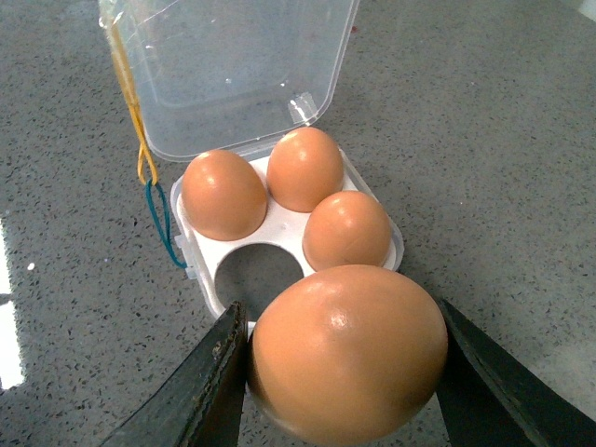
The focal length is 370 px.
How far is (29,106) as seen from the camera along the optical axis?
0.875 ft

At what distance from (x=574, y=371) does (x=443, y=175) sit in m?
0.142

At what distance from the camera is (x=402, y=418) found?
7.7 centimetres

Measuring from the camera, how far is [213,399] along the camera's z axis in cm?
6.8

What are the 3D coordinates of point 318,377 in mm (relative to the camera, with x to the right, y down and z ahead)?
(4, 30, 75)

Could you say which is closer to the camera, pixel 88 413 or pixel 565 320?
pixel 88 413

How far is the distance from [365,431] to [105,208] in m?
0.205

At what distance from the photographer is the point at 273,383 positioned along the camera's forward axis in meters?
0.079

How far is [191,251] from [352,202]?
7.9cm

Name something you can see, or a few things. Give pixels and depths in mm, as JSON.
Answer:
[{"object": "egg", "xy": [346, 349], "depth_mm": 75}]

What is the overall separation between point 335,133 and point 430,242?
112mm

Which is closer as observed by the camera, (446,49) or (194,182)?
(194,182)

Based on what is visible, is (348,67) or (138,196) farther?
(348,67)

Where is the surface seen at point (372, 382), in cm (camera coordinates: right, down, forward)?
(1.5, 3.1, 7.4)

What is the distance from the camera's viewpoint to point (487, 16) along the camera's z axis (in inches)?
16.63

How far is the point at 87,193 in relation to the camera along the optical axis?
229mm

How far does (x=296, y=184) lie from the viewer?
0.188 metres

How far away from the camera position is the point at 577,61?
0.374 m
